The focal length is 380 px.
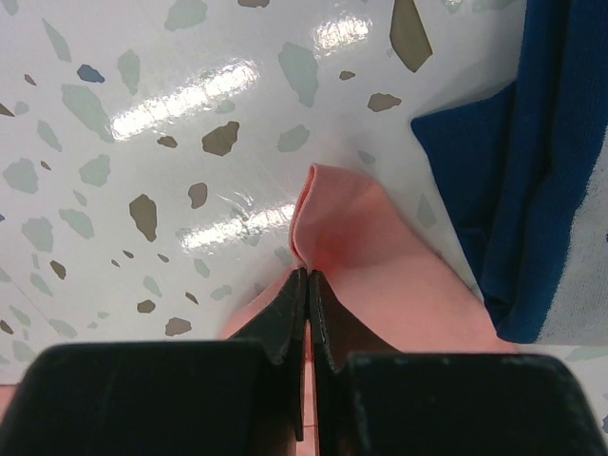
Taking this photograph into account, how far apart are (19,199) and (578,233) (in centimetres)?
23.7

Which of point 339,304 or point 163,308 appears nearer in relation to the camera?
point 339,304

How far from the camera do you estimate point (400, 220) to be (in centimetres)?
15.3

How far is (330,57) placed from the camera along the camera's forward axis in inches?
5.03

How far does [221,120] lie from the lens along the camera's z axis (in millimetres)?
146

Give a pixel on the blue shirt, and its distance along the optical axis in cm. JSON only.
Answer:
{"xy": [532, 171], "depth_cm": 10.7}

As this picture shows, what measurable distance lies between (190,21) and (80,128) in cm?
7.0

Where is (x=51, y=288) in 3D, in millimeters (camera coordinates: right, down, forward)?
(-150, 31, 214)

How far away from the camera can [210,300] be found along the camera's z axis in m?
0.196

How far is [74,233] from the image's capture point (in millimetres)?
189

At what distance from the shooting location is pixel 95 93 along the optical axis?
0.149 meters

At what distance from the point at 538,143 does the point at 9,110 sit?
0.205 meters

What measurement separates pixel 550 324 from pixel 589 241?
0.032 metres

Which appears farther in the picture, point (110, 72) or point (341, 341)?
point (110, 72)

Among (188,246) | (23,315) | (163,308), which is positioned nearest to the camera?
(188,246)

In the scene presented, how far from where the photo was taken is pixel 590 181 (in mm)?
100

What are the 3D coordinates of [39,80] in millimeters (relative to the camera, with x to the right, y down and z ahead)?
(-111, -63, 150)

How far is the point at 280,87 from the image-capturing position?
13.6cm
